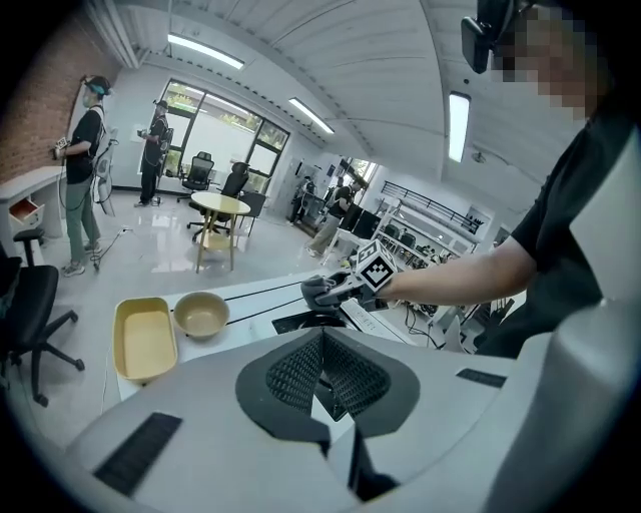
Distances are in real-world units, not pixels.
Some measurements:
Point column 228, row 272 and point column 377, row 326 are 1.75 m apart.
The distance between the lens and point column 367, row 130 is 2.84 m.
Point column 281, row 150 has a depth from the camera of 4.17 m.
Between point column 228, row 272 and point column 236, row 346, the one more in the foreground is point column 236, row 346.
